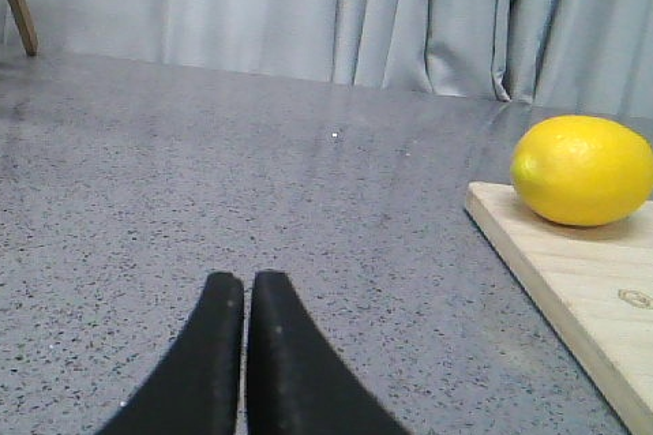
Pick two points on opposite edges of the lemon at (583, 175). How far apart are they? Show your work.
Actual size ≈ 6.5 cm
Opposite edges: (578, 225), (590, 116)
Size in pixels = √((590 - 578)² + (225 - 116)²) = 110 px
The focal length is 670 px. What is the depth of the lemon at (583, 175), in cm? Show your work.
Depth = focal length × actual size / size in pixels = 670 × 6.5 / 110 = 39.6 cm
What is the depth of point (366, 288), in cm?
34.4
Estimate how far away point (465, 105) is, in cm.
73.6
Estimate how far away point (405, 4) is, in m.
0.737
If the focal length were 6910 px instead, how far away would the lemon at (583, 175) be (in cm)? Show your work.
Depth = focal length × actual size / size in pixels = 6910 × 6.5 / 110 = 408.3 cm
